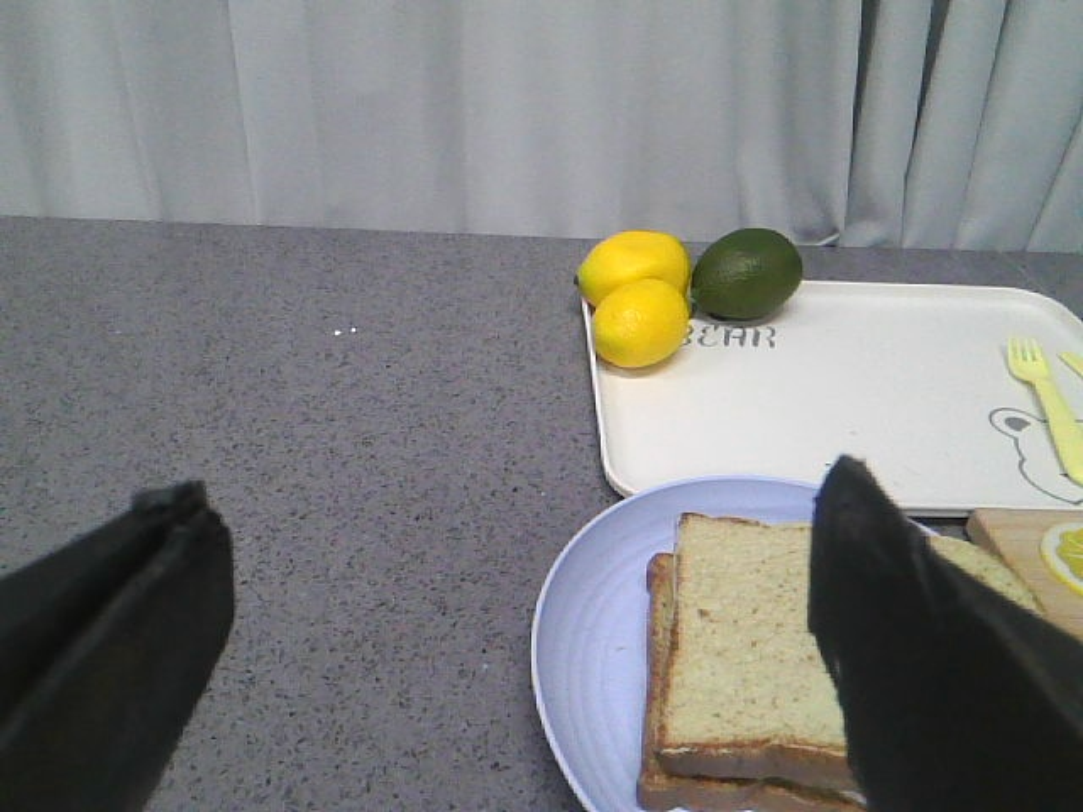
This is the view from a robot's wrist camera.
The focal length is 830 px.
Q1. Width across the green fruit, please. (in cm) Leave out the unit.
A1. 7.7

